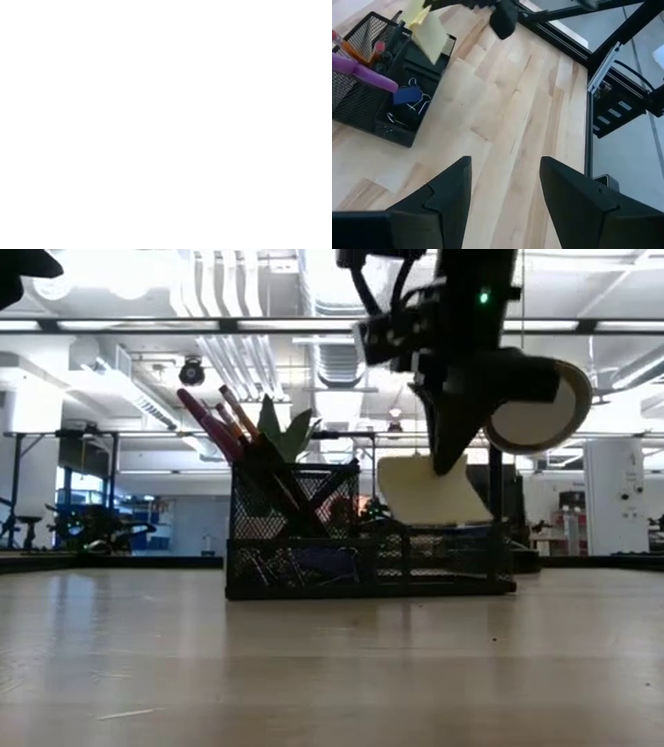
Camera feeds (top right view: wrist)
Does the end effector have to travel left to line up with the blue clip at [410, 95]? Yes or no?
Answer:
Yes.
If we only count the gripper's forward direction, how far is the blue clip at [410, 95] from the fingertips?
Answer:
215 millimetres.
